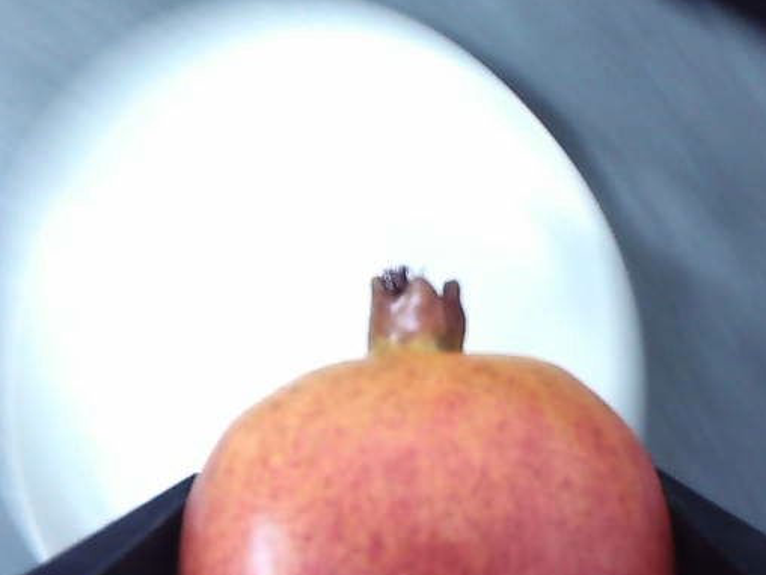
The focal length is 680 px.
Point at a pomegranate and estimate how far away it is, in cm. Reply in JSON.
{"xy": [432, 519], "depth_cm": 8.3}
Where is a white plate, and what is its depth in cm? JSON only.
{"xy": [270, 147], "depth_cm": 22.9}
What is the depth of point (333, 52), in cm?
21.2
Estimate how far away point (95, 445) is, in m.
0.23
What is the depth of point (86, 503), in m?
0.23
